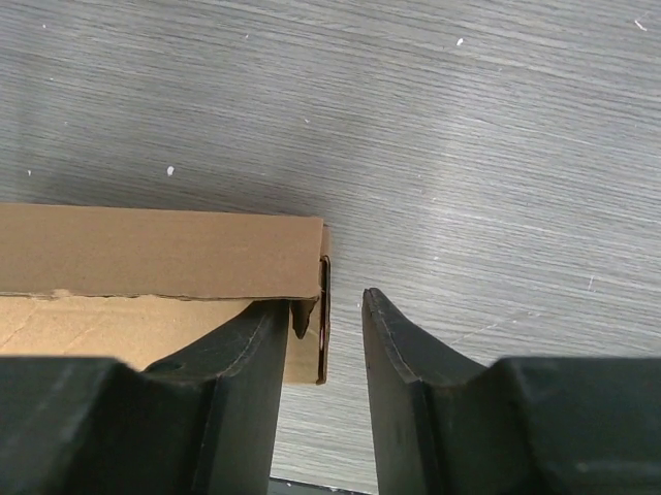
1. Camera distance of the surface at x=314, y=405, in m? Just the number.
0.261
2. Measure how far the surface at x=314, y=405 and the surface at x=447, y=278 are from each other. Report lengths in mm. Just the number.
118
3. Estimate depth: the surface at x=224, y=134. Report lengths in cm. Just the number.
22.3
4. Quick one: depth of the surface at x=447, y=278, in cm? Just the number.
24.3
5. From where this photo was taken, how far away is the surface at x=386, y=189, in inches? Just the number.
9.1
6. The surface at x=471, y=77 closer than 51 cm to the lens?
Yes.
